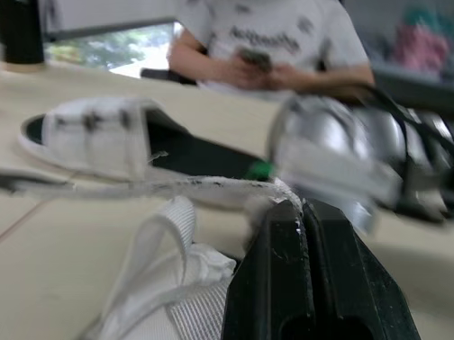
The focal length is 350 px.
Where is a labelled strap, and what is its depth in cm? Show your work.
Position in the image: (97, 136)
Edges: (90, 172), (104, 98)
Size in pixels = sqrt((104 - 90)^2 + (172 - 98)^2) = 75 px
Physical size: about 7.0 cm
Distance = focal length * physical size / size in pixels = 350 * 7.0 / 75 = 32.7 cm
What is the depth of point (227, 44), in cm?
100.4
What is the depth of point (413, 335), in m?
0.059
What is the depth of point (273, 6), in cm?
98.5
